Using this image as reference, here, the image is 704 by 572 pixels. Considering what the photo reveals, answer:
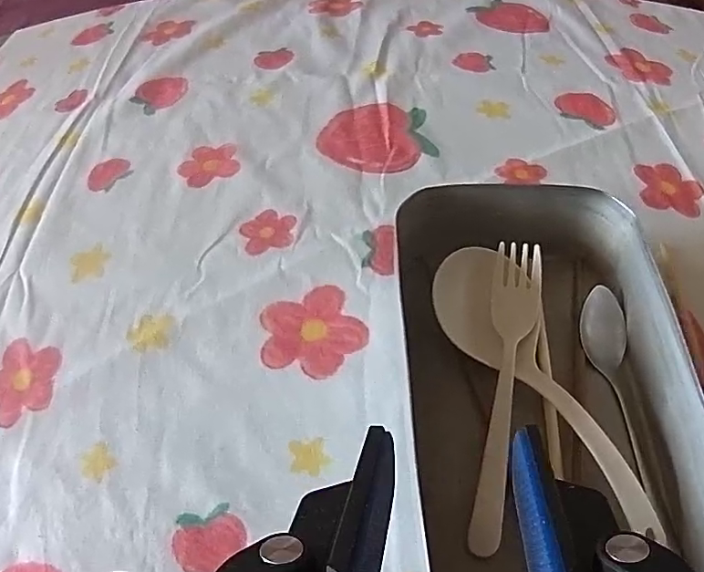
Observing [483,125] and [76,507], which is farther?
[483,125]

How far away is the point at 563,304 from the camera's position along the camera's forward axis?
28.3cm

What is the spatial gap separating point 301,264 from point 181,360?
85mm

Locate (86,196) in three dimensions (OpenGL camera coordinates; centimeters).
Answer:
(-18.8, 6.2, -35.8)

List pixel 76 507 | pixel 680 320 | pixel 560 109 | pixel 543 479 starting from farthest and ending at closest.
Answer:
pixel 560 109 → pixel 680 320 → pixel 76 507 → pixel 543 479

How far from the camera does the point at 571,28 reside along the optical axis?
48.7 cm

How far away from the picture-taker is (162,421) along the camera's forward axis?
25.6 cm

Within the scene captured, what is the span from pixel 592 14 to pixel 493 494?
519 mm

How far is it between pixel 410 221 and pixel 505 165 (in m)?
0.127

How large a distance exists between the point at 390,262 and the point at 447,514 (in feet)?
0.464

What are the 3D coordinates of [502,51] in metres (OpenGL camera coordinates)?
(0.125, 0.208, -0.452)

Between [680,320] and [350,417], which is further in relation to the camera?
[680,320]

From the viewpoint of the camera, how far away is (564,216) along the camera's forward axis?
27.5 cm

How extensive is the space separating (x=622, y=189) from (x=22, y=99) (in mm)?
529

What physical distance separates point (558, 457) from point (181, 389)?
0.182m

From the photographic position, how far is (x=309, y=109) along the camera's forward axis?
402 mm

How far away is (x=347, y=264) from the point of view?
309 mm

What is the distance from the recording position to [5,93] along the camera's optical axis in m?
0.469

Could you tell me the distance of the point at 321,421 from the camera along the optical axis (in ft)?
0.832

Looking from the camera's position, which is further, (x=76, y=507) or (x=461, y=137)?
(x=461, y=137)

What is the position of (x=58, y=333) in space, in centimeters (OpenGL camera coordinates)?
(-17.0, -2.5, -29.0)

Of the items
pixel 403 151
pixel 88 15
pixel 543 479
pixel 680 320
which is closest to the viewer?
pixel 543 479

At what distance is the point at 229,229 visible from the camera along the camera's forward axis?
331mm
